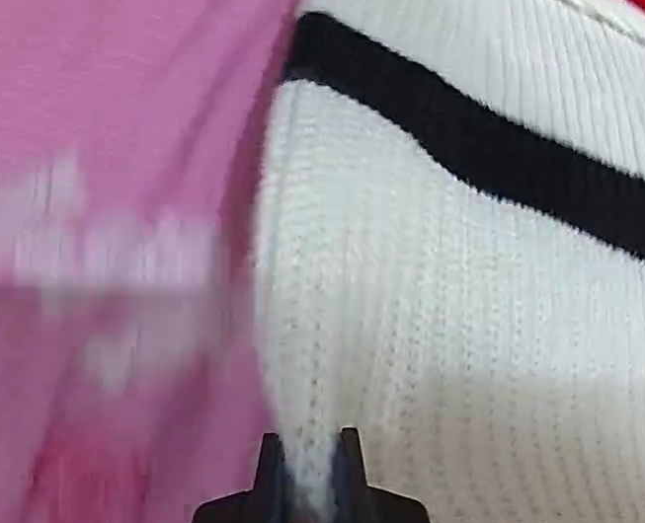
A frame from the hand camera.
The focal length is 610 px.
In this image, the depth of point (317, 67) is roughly 21.6 cm.
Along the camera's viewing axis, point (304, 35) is 22.6 cm out.
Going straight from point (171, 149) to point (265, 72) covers 5.6 cm.
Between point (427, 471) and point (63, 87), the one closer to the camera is point (427, 471).
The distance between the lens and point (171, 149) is 22.2 cm.
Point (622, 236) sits 23.3 cm from the camera.
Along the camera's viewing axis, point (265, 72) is 24.9 cm out.
